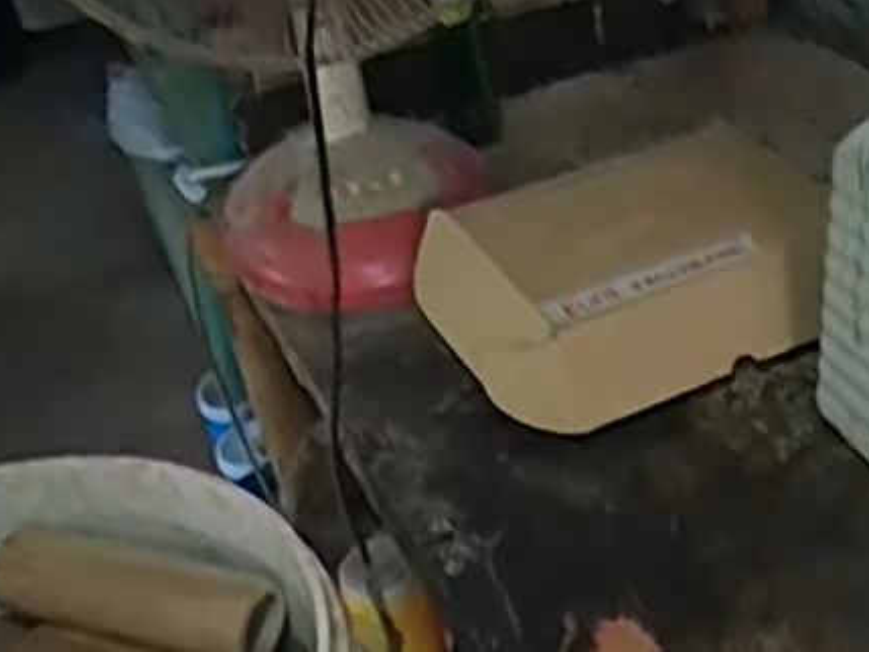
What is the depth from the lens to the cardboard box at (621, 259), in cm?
94.9
